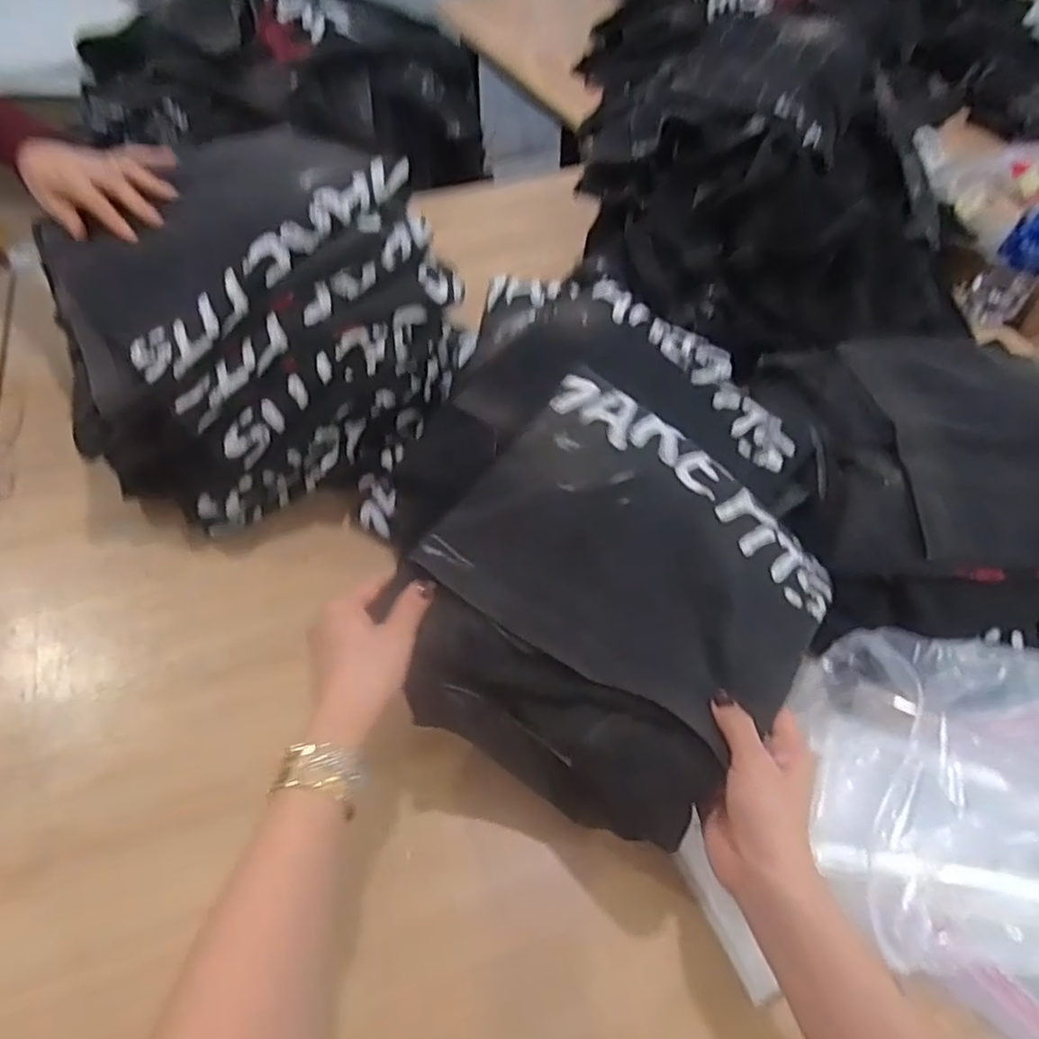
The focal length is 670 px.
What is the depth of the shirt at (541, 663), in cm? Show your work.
Endpoints: (403, 474), (770, 727)
Physical span ≈ 32.9 cm
Span in pixels = √((770 - 403)² + (727 - 474)²) = 446 px
Distance = focal length · physical span / span in pixels = 670 · 32.9 / 446 = 49.4 cm
